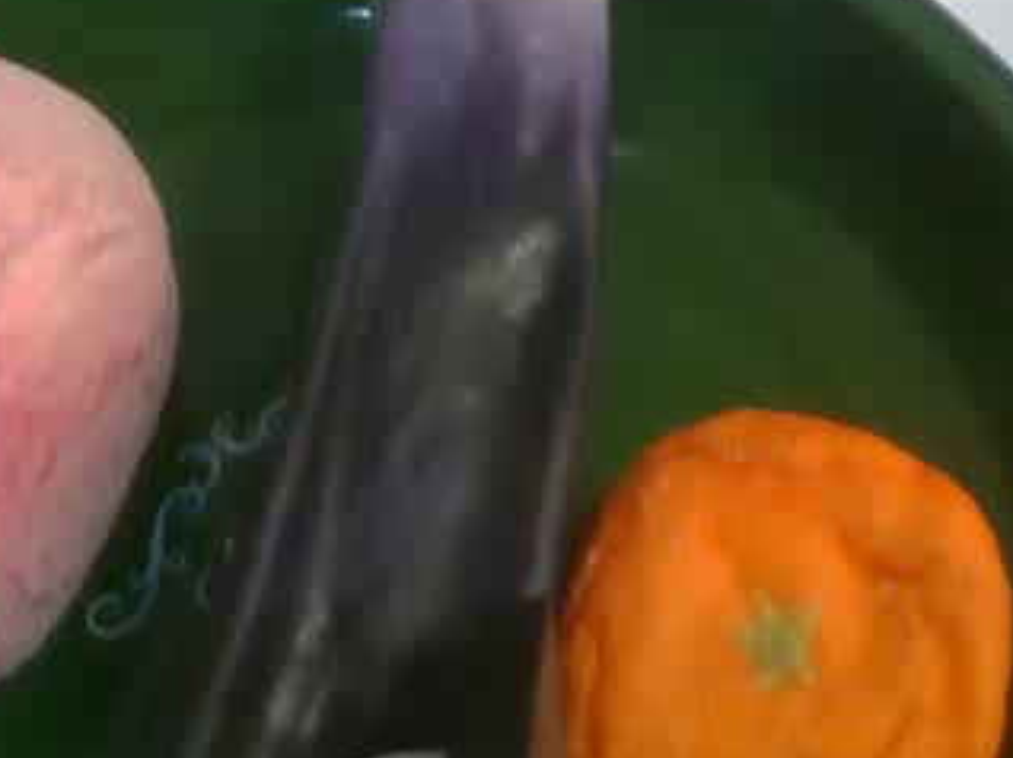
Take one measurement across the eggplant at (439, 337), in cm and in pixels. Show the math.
True size ≈ 3.1 cm
Opposite edges: (318, 304), (588, 379)
Apparent size = √((588 − 318)² + (379 − 304)²) = 280 px
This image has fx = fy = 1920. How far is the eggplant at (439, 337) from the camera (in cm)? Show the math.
Distance from the camera = focal length × true size ÷ apparent size = 1920 × 3.1 ÷ 280 = 21.3 cm
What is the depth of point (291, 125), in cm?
27.0
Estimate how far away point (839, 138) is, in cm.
26.7
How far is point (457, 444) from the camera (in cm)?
20.5
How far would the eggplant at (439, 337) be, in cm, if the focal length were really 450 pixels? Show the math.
Distance from the camera = focal length × true size ÷ apparent size = 450 × 3.1 ÷ 280 = 5.0 cm
